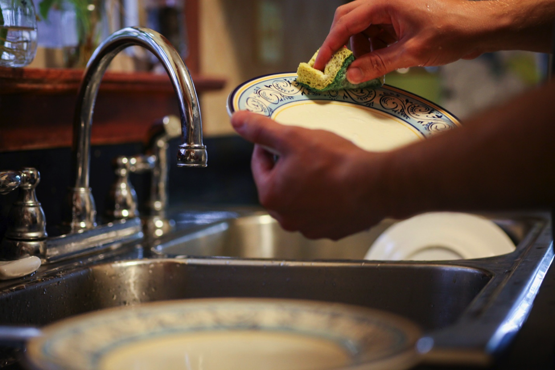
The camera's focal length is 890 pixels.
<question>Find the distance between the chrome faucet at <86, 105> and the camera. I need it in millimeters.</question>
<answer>Its depth is about 1023 mm.</answer>
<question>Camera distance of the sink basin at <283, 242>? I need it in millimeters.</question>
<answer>It's 1396 mm away.</answer>
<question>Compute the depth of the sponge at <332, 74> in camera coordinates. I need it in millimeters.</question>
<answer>About 942 mm.</answer>
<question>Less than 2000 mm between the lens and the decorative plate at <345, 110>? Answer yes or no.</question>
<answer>Yes.</answer>
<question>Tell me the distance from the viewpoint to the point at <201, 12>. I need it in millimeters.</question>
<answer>Looks like 1678 mm.</answer>
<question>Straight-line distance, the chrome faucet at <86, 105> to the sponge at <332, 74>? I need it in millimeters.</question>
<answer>roughly 290 mm</answer>
